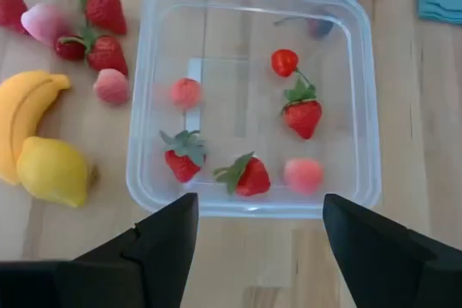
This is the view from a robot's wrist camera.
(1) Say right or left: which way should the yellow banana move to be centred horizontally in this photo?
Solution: right
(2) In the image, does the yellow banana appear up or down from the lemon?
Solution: up
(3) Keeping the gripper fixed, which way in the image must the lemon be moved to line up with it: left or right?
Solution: right
